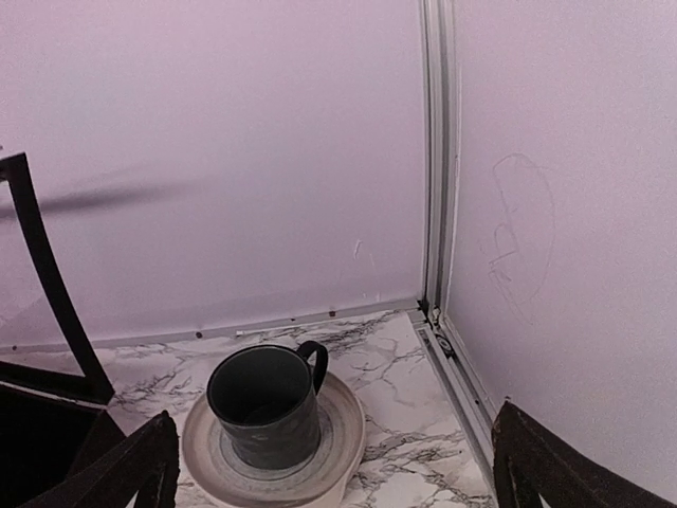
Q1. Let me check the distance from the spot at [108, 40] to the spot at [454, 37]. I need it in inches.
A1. 15.0 inches.

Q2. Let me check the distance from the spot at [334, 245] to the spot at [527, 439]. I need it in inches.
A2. 16.2 inches.

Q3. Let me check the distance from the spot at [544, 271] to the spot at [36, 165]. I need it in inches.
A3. 23.0 inches.

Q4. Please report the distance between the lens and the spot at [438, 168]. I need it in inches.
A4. 16.6 inches.

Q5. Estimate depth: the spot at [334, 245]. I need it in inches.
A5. 18.8 inches.

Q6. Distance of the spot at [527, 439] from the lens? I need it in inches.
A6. 2.9 inches.

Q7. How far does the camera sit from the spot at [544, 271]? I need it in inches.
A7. 10.5 inches.

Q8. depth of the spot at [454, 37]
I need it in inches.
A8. 12.7 inches.

